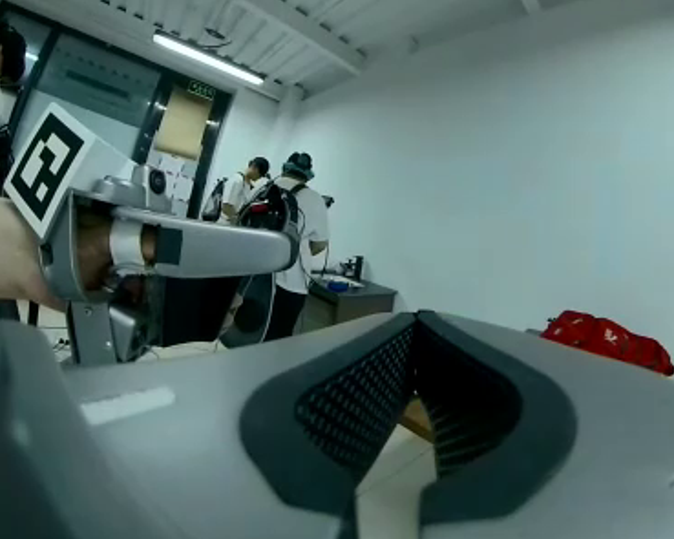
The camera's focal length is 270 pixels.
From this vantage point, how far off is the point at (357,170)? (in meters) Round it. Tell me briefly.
In this image, the depth of the point at (357,170) is roughly 2.24 m.
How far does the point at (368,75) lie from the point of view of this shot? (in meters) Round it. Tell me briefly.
The camera is separated from the point at (368,75) by 2.19 m.
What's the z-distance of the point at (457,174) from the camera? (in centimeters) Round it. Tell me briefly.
The point at (457,174) has a depth from the camera of 146 cm.
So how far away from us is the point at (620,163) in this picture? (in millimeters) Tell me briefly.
The z-distance from the camera to the point at (620,163) is 735 mm.
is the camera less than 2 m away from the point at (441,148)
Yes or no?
Yes.
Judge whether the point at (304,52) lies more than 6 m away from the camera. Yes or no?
No.
